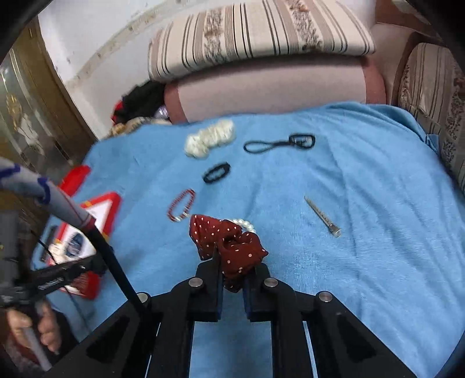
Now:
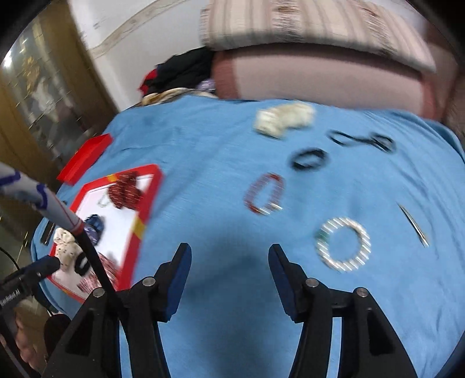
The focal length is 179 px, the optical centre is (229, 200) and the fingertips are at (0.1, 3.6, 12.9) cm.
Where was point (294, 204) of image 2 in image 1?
[198, 212]
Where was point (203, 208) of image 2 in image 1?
[141, 221]
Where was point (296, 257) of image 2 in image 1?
[191, 253]
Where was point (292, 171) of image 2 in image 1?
[203, 185]
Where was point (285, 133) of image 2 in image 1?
[208, 151]
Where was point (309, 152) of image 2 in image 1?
[218, 167]
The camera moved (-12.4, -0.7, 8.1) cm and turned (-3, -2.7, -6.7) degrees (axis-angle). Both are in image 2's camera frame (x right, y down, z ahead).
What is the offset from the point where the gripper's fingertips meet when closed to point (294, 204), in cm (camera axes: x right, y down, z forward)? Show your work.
Same point in image 1: (198, 212)
Lens distortion: small
Corrected for the turn = (198, 212) rotated by (3, 2.7, 6.7) degrees = (206, 199)
Shift in x = 206 - 294 = -88 px
Pixels from centre = 206 - 229 = -23 px
Depth = (focal length * move right - pixels from centre * move ahead) / shift = (179 * (-12.4) - (-23) * 8.1) / (-88) = (-2219.6 - (-186.3)) / (-88) = -2033.3 / (-88) = 23.1 cm
Right of the camera ≈ 8.8 cm
Down from the camera ≈ 0.5 cm
Offset = (right, down, depth) - fingertips = (8.8, 0.5, 23.1) - (0.1, 3.6, 12.9) = (8.7, -3.1, 10.2) cm
Between the fingers? no
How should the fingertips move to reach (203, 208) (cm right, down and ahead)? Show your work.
Same point in image 1: (141, 221)
Lens distortion: too large to triangulate
Estimated depth ≈ 25.3 cm
Right of the camera ≈ -3.8 cm
Down from the camera ≈ 1.0 cm
Offset = (right, down, depth) - fingertips = (-3.8, 1.0, 25.3) - (0.1, 3.6, 12.9) = (-3.9, -2.6, 12.4) cm
Between the fingers? no
